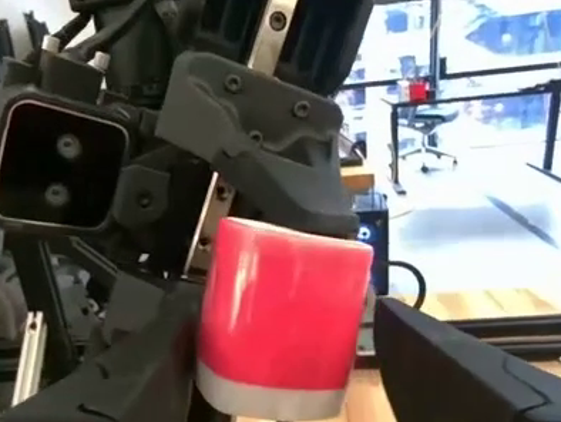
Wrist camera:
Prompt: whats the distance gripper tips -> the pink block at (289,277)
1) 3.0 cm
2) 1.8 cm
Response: 1

